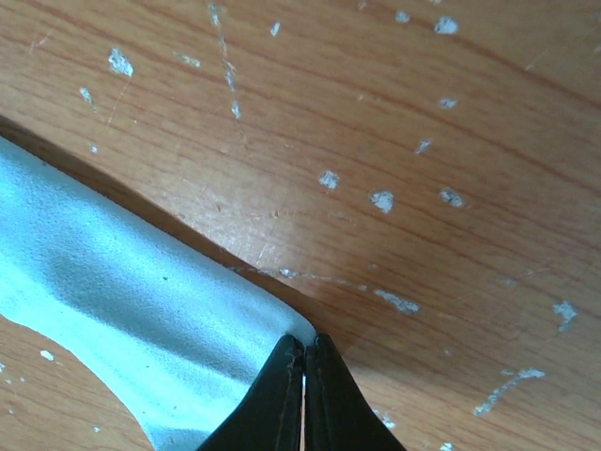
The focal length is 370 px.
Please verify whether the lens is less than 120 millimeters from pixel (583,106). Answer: yes
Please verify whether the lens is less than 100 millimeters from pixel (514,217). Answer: yes
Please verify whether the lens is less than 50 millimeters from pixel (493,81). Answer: no
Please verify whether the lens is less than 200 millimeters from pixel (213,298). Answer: yes
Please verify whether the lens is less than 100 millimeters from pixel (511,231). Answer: yes
